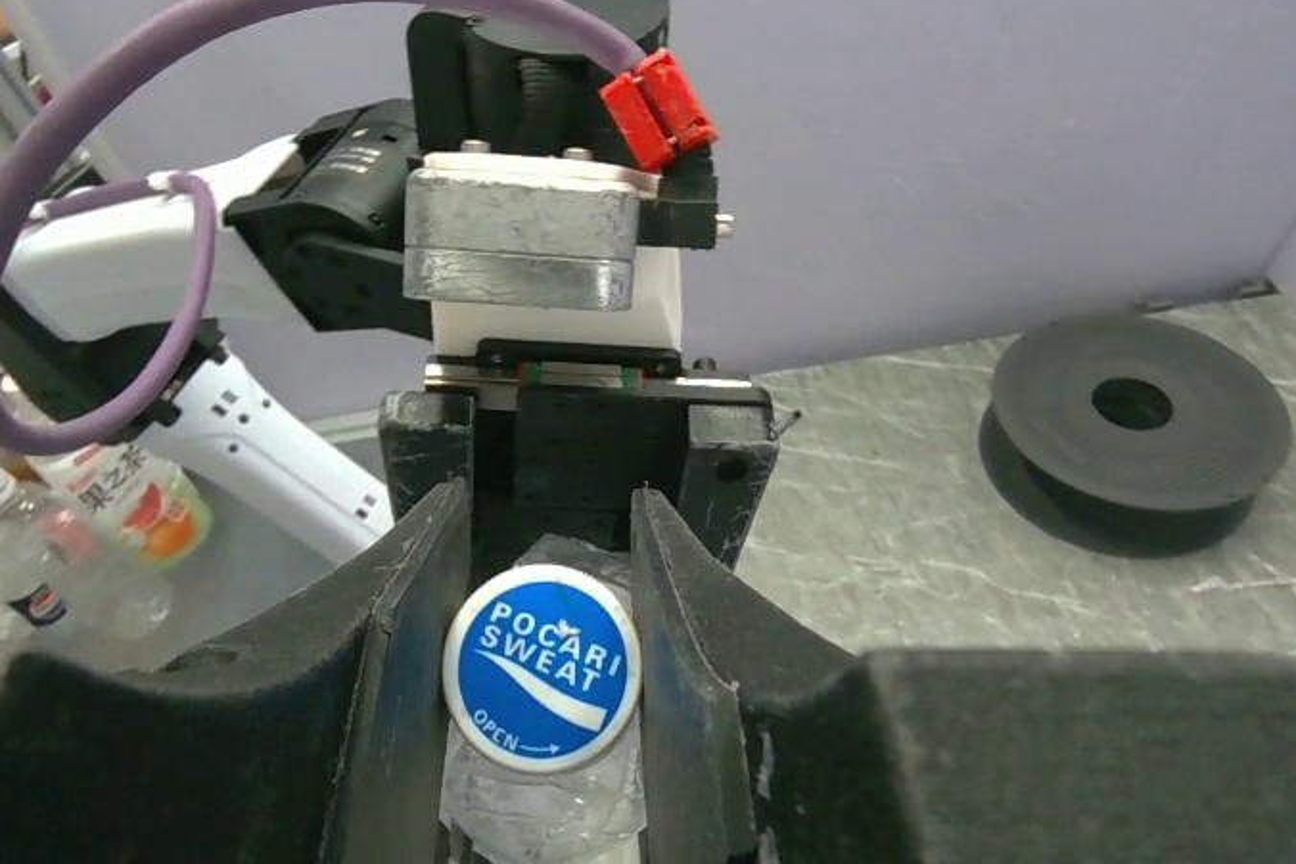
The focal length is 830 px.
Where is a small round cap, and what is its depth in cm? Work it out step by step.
Pixel: (541, 648)
Edges: (541, 566), (541, 773)
Span in the image = 773 - 566 = 207 px
Actual span ≈ 2.8 cm
Distance from the camera = focal length × actual span / span in the image = 830 × 2.8 / 207 = 11.2 cm
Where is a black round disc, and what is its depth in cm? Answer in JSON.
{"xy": [1134, 409], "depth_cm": 64.6}
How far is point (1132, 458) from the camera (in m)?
0.604
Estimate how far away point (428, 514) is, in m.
0.126
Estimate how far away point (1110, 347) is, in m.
0.673
